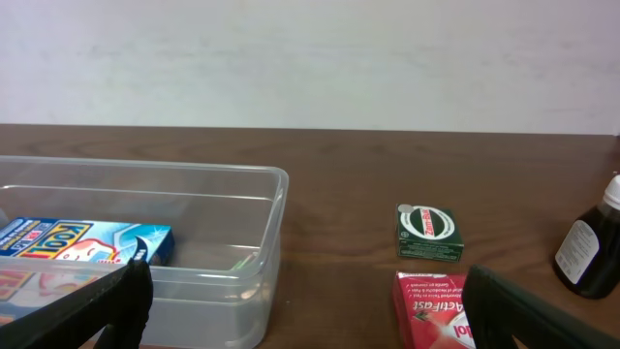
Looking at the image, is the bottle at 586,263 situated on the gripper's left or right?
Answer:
Right
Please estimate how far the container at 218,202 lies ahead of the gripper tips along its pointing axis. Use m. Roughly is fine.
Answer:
Roughly 0.20m
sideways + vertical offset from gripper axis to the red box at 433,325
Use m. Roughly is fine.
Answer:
0.09m to the right and 0.12m down
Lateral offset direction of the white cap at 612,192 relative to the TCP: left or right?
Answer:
Right
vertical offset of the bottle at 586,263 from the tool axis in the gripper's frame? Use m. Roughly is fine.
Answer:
0.11m down
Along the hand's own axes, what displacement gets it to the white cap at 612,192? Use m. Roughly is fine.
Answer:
0.25m to the right, 0.05m down and 0.15m forward
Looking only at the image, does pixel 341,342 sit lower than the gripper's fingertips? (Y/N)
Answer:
Y
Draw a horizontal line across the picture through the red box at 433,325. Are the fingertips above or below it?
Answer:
Above
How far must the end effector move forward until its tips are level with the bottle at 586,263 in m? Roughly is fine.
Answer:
Roughly 0.14m
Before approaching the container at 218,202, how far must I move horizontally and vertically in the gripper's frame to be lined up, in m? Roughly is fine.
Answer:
0.09m to the left and 0.08m down
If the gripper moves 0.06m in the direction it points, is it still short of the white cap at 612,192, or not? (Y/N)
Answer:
Y
